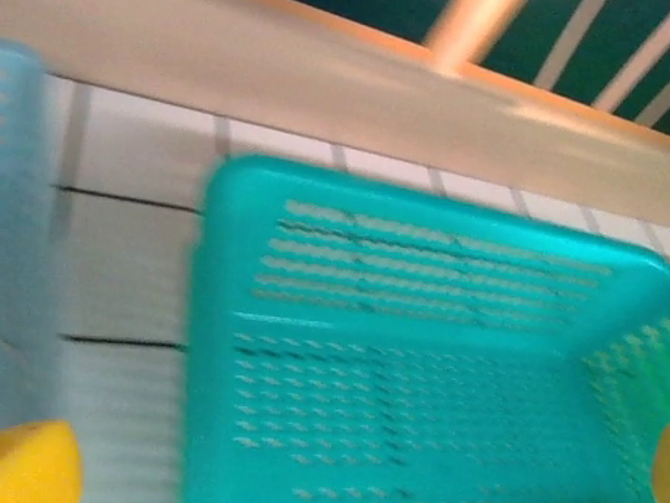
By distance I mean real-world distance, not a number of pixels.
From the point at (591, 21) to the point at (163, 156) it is 33.0 cm.
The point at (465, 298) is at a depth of 39.4 cm.
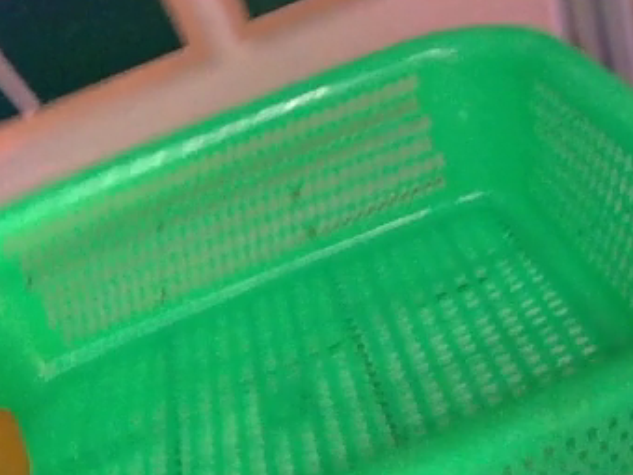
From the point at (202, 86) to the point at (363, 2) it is 12.4 cm.
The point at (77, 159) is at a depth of 50.5 cm.
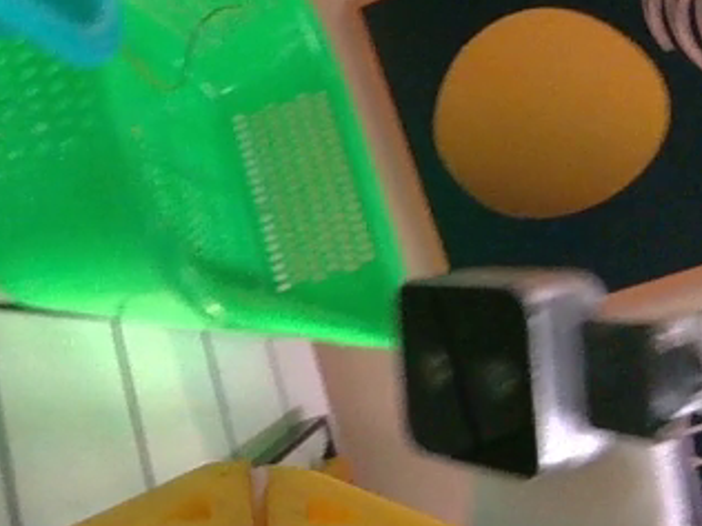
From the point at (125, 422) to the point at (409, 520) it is 34.0 cm.
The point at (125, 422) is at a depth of 39.9 cm.
